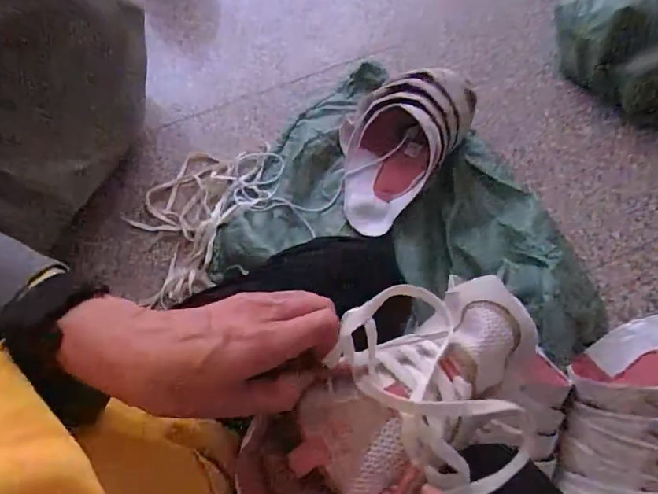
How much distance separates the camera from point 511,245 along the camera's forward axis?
2.334ft

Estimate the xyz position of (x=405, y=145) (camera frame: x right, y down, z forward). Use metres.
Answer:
(0.121, -0.160, 0.752)

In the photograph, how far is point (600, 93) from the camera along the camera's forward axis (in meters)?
0.788

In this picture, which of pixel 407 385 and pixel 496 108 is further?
pixel 496 108

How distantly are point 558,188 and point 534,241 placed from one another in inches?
4.97

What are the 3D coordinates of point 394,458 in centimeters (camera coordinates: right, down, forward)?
(3.9, 12.5, 28.2)

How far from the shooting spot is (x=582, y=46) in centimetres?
77.7

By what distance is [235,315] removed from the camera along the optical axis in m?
0.262

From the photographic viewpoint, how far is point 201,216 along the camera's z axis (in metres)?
0.776

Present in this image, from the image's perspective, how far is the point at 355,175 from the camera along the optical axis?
0.769 metres

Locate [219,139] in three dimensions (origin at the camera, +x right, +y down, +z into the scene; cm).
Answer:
(-18.9, -18.6, 83.0)

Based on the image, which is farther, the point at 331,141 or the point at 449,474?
the point at 331,141

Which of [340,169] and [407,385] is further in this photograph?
[340,169]

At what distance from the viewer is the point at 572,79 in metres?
0.794

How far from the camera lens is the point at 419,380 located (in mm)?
297

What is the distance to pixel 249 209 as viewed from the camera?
2.454 ft

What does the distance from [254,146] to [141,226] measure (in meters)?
0.227

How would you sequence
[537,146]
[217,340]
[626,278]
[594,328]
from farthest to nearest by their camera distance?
[537,146], [626,278], [594,328], [217,340]

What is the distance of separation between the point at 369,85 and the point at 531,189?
32.2 cm

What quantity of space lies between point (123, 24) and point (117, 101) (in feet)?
0.392

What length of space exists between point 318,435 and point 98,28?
611 millimetres

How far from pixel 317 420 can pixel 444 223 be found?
1.674ft

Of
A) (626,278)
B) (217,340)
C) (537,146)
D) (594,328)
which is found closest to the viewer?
(217,340)
